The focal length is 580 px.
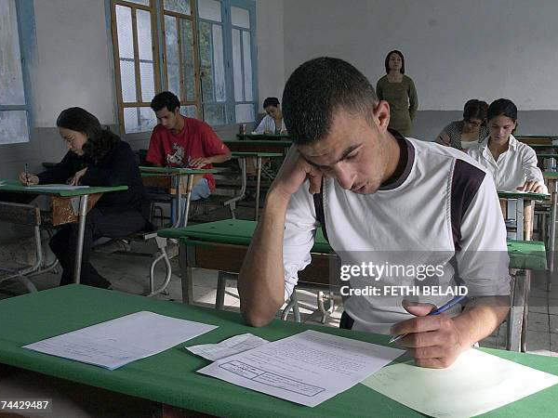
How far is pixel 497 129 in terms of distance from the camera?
335cm

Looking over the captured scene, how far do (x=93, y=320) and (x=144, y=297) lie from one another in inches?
6.7

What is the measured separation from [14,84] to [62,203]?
2.10 metres

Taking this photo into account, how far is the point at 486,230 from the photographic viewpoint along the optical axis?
1117 millimetres

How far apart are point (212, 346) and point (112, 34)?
5313mm

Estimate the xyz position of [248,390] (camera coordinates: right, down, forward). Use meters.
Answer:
(-0.04, 0.26, 0.84)

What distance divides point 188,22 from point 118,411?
657cm

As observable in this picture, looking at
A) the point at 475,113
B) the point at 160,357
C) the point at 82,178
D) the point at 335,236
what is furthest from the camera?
the point at 475,113

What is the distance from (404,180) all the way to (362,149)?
0.50 feet

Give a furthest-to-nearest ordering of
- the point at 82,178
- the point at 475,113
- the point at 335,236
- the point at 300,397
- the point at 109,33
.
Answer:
the point at 109,33
the point at 475,113
the point at 82,178
the point at 335,236
the point at 300,397

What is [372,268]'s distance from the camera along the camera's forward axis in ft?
4.04

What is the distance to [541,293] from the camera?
12.0ft

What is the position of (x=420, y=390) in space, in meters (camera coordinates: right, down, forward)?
(0.20, 0.26, 0.83)

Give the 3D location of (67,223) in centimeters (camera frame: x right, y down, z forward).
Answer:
(-120, 8, 327)

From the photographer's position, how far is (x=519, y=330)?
193 centimetres

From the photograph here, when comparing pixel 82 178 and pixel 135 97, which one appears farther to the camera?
pixel 135 97

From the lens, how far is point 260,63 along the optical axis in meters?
8.91

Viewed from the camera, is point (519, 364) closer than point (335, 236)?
Yes

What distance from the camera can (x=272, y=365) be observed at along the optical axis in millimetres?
929

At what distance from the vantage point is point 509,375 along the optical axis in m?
0.87

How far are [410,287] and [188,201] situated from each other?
2.76 meters

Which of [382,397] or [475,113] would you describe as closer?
[382,397]

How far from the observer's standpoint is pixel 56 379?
1116 mm
